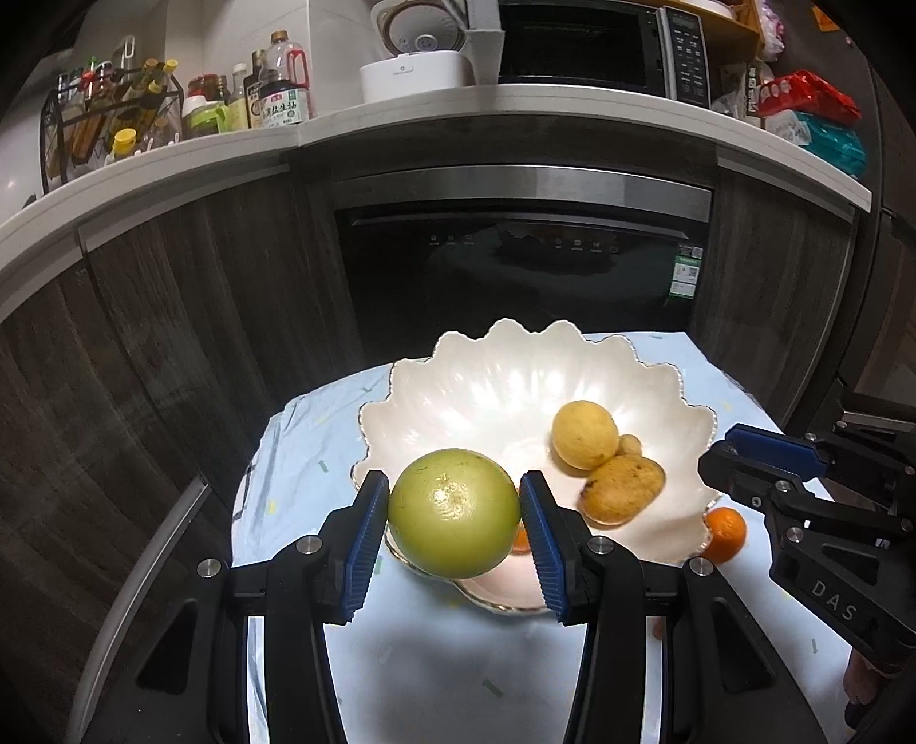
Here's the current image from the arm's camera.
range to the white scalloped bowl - 13 inches.
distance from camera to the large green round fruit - 4 inches.
